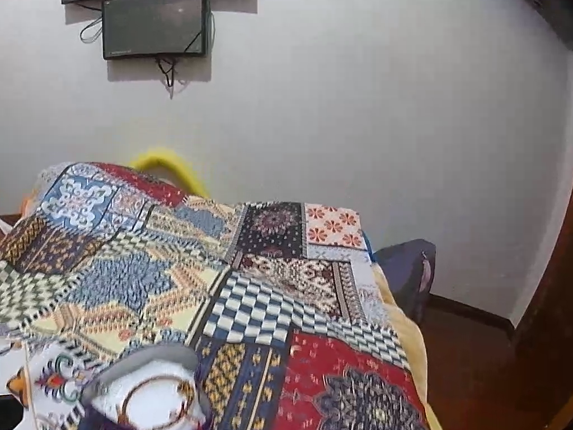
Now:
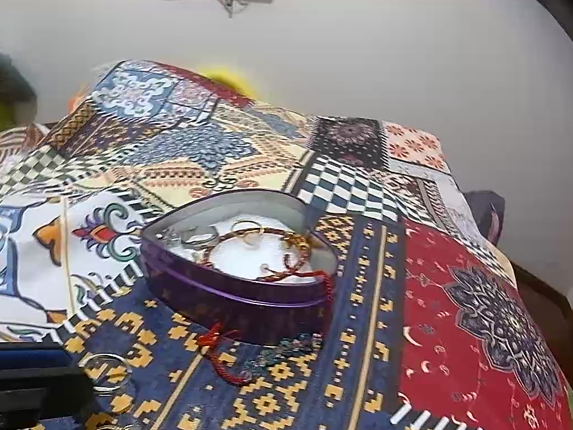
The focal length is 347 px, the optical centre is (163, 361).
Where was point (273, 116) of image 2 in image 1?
[204, 212]
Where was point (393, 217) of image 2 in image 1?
[282, 337]
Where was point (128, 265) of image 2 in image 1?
[75, 406]
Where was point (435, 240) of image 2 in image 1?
[317, 352]
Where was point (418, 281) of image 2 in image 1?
[290, 399]
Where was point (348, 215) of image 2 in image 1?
[243, 342]
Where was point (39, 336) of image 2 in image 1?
out of view
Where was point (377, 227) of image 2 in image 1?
[265, 351]
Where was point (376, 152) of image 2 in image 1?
[296, 240]
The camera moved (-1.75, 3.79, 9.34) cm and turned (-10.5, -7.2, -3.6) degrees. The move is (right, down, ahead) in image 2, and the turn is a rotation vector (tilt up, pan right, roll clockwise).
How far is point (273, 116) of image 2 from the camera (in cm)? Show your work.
In image 1: (204, 212)
Lens distortion: too large to triangulate
Depth by eye ≈ 52.9 cm
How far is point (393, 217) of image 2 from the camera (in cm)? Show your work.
In image 1: (282, 337)
Lens distortion: too large to triangulate
Depth by eye ≈ 20.8 cm
